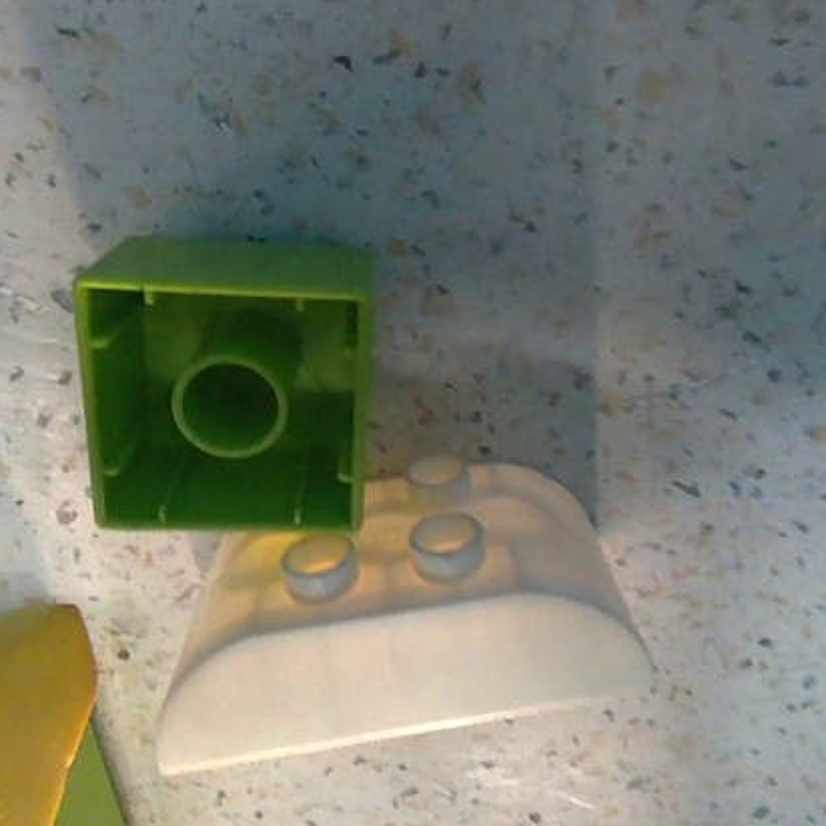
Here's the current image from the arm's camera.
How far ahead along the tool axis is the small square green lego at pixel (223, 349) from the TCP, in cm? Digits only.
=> 1.2
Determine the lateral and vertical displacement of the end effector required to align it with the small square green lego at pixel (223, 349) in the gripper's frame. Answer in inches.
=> left by 1.1, then up by 1.3
